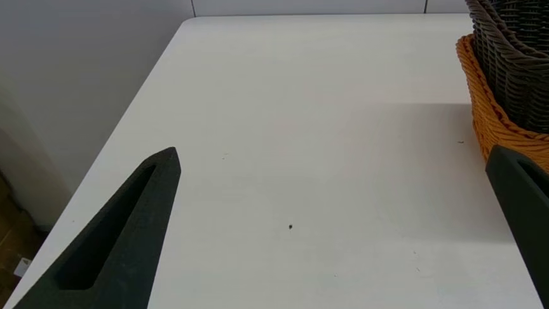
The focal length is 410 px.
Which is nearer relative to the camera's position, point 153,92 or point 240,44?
point 153,92

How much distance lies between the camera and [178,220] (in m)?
0.382

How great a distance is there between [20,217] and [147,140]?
0.834 meters

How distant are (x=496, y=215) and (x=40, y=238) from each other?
1198 millimetres

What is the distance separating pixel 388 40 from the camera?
2.041 feet

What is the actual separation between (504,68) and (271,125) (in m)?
0.250

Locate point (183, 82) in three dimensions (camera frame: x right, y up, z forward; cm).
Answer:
(-12.0, 9.5, 56.6)

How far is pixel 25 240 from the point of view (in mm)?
1122

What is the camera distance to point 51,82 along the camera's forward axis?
0.851 metres

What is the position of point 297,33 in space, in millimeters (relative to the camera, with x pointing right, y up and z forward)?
(37, 191, 657)

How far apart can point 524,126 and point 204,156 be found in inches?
12.25

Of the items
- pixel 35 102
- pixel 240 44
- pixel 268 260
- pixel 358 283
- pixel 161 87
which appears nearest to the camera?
pixel 358 283

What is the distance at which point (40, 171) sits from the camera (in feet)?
3.352

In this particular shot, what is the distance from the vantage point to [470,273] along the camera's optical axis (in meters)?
0.314

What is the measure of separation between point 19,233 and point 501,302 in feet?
3.818

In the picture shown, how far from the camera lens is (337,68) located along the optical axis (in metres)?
0.568

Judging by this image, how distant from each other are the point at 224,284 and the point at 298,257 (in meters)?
0.064

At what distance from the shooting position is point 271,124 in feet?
1.585

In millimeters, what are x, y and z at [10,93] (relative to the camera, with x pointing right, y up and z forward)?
(-531, 122, 879)

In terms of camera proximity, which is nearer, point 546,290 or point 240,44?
point 546,290

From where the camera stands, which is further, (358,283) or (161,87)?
(161,87)

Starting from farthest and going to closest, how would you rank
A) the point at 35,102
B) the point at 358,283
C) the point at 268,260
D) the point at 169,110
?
the point at 35,102 > the point at 169,110 > the point at 268,260 > the point at 358,283

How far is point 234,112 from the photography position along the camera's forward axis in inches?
19.84
